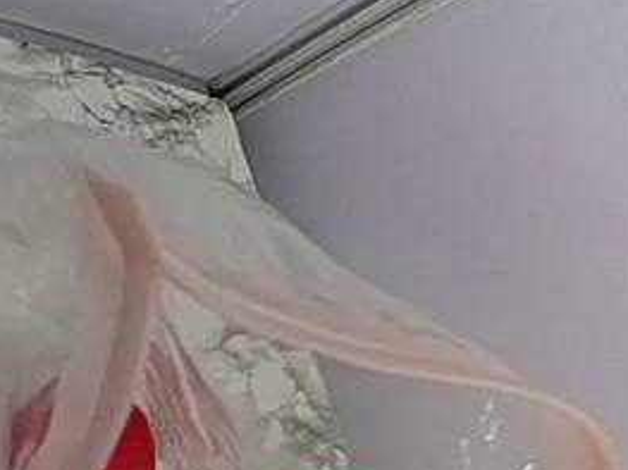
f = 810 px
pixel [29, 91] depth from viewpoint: 0.503m
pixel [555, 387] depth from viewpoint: 0.595m
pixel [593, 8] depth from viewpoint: 0.608m
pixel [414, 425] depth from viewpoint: 0.638m
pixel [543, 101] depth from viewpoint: 0.623m
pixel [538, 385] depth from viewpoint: 0.601m
